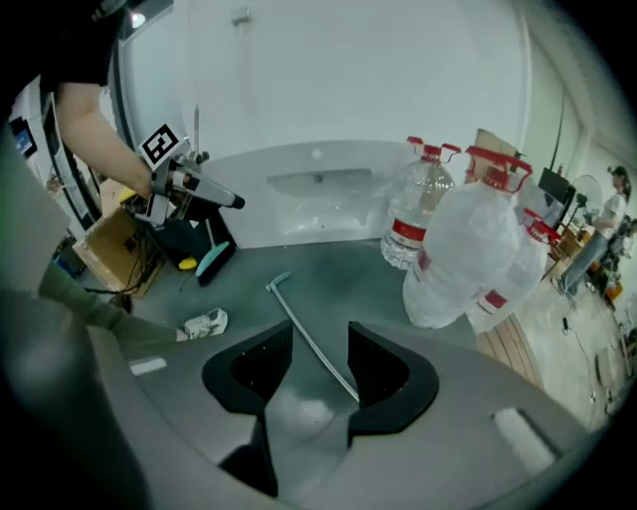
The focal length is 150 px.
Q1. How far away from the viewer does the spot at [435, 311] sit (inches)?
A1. Around 15 in.

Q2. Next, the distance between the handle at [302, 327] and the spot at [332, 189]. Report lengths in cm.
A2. Around 56 cm.

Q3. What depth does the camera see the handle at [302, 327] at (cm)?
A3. Around 49 cm.

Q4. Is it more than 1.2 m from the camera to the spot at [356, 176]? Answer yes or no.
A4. No.

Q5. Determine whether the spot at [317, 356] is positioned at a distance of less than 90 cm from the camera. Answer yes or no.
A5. Yes.

